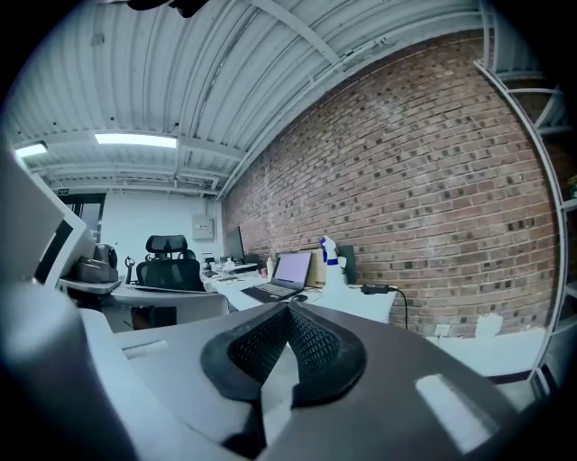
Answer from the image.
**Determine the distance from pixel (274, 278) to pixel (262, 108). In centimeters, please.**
about 204.6 cm

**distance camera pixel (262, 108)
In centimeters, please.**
about 143.2 cm

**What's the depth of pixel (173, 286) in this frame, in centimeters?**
about 87.1 cm

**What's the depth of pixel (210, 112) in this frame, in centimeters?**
about 132.4 cm

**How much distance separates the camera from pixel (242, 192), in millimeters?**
about 2316 mm

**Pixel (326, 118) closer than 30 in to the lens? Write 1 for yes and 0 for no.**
0

